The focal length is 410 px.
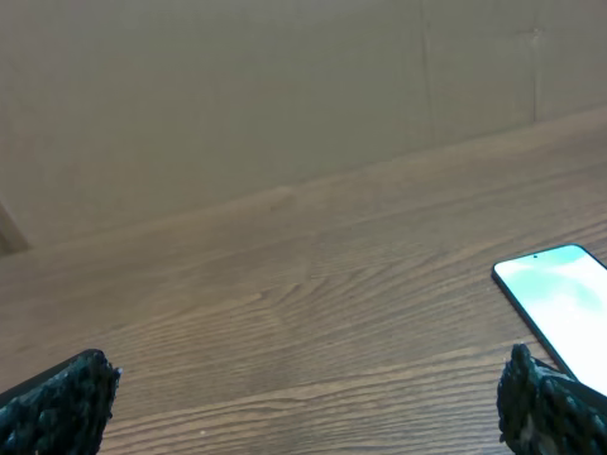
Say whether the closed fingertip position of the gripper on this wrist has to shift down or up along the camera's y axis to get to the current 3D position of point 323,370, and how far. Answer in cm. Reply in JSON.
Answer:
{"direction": "down", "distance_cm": 7.6}

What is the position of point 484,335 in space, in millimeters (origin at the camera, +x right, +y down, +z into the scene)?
(135, 80, 300)

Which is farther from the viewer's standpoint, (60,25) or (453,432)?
(60,25)

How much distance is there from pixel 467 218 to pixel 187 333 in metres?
0.311

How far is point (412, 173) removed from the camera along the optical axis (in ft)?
1.835

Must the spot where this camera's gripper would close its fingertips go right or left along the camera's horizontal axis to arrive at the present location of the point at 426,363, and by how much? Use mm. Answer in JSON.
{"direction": "right", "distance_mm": 88}

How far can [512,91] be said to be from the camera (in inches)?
22.74

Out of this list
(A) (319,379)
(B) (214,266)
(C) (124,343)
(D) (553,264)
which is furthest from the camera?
(B) (214,266)

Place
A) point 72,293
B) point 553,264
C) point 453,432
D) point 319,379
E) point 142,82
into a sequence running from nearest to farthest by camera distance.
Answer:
1. point 453,432
2. point 319,379
3. point 553,264
4. point 72,293
5. point 142,82

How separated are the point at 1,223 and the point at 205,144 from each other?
38.1 centimetres

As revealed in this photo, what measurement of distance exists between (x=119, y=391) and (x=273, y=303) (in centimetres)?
15.4

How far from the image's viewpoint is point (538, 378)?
83mm

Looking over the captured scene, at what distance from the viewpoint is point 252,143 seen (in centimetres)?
61.8

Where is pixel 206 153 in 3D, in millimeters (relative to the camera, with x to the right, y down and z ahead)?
(-146, -112, 625)

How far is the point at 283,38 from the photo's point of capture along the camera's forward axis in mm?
548

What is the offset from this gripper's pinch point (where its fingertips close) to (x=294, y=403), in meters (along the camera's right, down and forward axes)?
(-0.008, 0.094, 0.201)

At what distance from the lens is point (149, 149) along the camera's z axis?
2.048ft

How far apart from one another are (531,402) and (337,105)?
547 mm

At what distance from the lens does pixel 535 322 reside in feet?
0.945

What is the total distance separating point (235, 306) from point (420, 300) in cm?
18.1

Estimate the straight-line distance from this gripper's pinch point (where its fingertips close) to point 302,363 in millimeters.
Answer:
243

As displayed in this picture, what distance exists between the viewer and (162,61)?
22.18 inches

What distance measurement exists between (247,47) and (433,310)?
42.1cm

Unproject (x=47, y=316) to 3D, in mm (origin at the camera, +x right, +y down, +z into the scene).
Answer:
(-311, 109, 503)

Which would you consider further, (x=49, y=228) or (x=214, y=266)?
(x=49, y=228)

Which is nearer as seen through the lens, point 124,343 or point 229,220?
point 124,343

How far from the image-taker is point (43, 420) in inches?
2.89
